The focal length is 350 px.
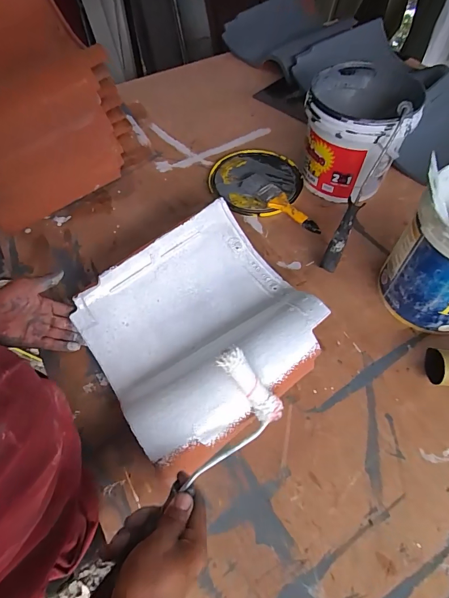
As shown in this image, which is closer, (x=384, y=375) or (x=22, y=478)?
(x=22, y=478)

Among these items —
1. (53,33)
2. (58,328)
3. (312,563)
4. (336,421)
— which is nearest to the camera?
(312,563)

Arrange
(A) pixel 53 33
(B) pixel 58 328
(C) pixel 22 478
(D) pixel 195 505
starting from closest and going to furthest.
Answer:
(C) pixel 22 478 < (D) pixel 195 505 < (B) pixel 58 328 < (A) pixel 53 33

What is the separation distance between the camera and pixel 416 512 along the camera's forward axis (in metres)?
0.442

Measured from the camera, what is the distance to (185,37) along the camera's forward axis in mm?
1759

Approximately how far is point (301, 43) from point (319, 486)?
1043 mm

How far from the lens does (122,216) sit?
2.342 feet

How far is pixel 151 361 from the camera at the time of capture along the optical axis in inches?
21.26

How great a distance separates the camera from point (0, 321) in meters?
0.476

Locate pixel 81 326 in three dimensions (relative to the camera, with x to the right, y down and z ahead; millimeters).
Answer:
(-224, 43, 550)

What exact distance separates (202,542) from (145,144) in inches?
32.26

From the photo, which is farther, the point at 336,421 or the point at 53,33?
the point at 53,33

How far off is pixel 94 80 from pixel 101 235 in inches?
10.42

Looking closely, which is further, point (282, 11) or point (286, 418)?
point (282, 11)

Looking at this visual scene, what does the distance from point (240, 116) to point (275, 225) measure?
358mm

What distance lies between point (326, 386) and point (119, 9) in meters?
1.849

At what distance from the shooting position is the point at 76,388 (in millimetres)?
531

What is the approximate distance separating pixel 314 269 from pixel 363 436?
0.939 ft

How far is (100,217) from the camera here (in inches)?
27.79

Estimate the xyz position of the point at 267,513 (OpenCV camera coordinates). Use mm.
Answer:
(55, 272, 445)

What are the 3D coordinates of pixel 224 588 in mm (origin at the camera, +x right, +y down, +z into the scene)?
(0, 335, 406)

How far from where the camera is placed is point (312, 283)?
62.3 centimetres

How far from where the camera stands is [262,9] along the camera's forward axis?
1.068 m
